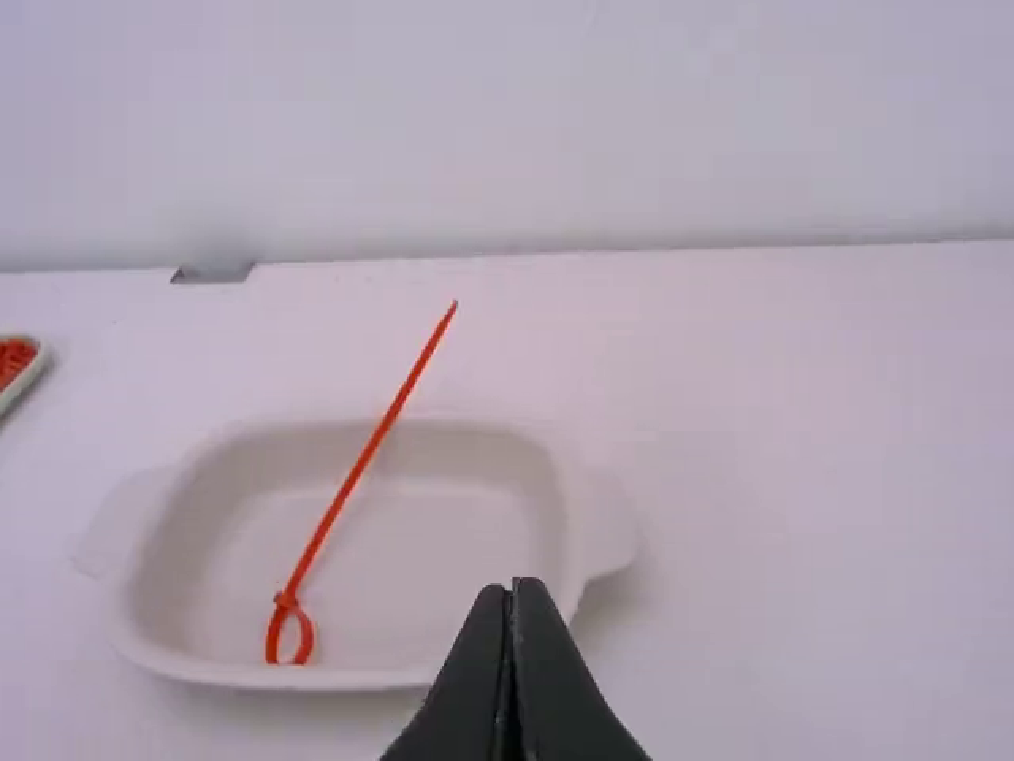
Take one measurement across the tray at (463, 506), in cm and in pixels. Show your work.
Actual span: about 23.5 cm
Edges: (78, 564), (634, 545)
Span in the image = sqrt((634 - 78)^2 + (564 - 545)^2) = 556 px
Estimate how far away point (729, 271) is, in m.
0.52
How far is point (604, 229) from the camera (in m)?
0.56
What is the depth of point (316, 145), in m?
0.51
